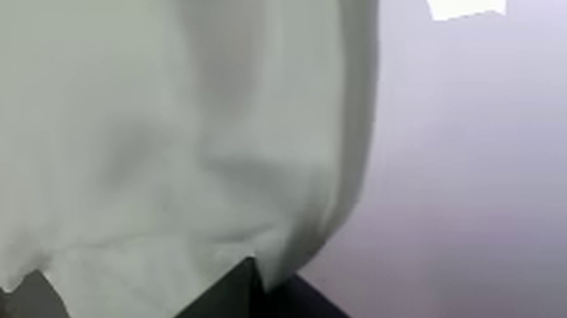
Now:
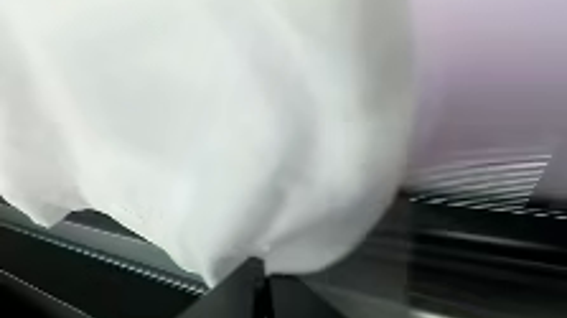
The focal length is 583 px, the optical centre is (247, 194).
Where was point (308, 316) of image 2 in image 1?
on the gripper
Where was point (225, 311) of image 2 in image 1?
on the gripper
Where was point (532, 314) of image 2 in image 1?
out of view
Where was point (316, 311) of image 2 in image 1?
on the gripper
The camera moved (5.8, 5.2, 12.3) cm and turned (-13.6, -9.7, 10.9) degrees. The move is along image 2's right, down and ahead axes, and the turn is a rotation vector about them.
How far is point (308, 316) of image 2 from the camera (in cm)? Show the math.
Same point in image 1: it moves with the camera, so can't triangulate
Depth by eye ≈ 12.3 cm
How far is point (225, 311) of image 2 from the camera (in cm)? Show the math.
Same point in image 1: it moves with the camera, so can't triangulate
Depth by eye ≈ 12.6 cm
